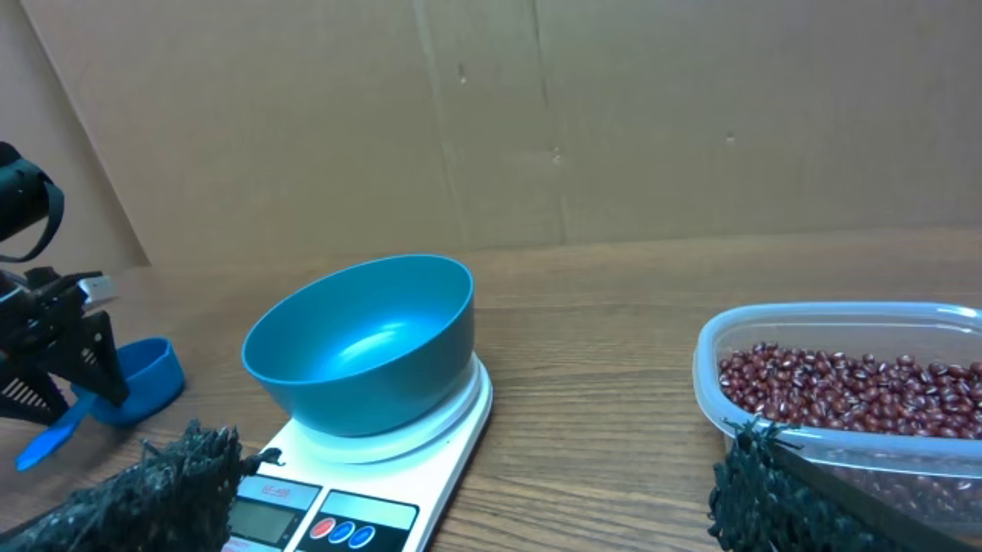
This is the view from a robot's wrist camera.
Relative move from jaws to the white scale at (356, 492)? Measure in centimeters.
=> 8.2 centimeters left / 18.2 centimeters down / 15.2 centimeters forward.
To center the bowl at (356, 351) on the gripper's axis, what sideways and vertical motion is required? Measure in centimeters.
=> 11.2 centimeters left / 16.4 centimeters down.
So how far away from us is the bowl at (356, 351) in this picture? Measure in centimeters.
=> About 42.2 centimeters.
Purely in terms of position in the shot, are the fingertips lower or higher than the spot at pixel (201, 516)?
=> Higher.
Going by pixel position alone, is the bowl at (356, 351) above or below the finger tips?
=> Above.
